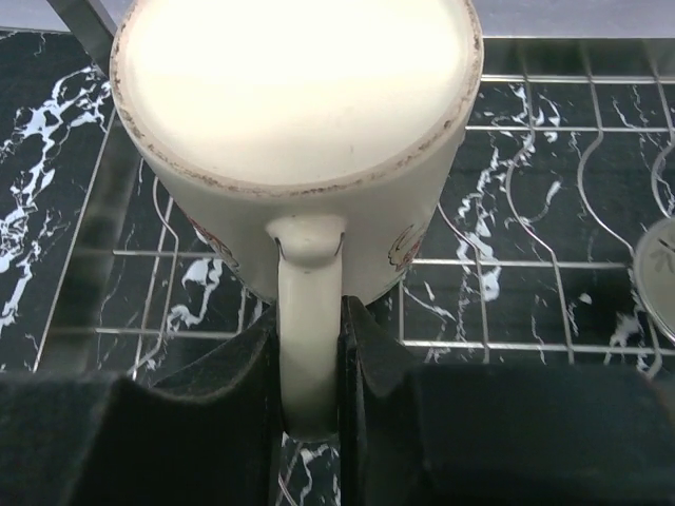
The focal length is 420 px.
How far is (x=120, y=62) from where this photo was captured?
0.110 meters

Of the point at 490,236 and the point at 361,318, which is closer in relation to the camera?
the point at 361,318

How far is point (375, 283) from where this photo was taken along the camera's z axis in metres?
0.153

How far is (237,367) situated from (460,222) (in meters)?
0.210

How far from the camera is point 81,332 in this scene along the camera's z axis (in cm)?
24.6

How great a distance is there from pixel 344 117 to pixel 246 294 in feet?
0.543

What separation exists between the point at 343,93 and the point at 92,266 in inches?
8.89

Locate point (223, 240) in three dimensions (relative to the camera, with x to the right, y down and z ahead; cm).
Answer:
(-3.6, -0.5, 12.9)

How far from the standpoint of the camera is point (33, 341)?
0.246 metres

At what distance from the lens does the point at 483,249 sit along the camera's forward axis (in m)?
0.255

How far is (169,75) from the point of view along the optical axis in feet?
0.356

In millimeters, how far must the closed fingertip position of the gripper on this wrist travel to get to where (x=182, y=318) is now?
131

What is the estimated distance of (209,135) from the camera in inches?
4.12

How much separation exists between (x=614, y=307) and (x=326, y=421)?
20.9 centimetres

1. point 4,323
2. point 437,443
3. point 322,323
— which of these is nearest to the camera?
point 437,443

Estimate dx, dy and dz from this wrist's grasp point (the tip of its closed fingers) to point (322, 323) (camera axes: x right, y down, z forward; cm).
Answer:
(0.4, 0.0, -4.2)

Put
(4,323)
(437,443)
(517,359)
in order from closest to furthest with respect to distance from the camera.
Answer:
(437,443)
(517,359)
(4,323)

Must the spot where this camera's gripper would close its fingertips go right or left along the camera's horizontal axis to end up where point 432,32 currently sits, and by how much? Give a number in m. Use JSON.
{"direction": "right", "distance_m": 0.035}

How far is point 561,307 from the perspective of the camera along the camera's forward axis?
23.9 centimetres

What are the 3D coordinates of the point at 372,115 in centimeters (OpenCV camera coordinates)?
(0.9, -3.7, 10.7)

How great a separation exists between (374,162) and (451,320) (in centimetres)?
16.0

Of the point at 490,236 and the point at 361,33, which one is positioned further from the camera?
the point at 490,236

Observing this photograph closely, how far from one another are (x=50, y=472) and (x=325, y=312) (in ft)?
0.266

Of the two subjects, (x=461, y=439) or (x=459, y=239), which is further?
(x=459, y=239)

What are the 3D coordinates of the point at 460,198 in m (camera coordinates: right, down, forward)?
(0.079, -0.038, 0.269)

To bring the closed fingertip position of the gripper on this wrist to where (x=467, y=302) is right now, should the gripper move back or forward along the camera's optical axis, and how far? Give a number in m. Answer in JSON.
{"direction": "forward", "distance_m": 0.094}

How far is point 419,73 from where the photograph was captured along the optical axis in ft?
0.366
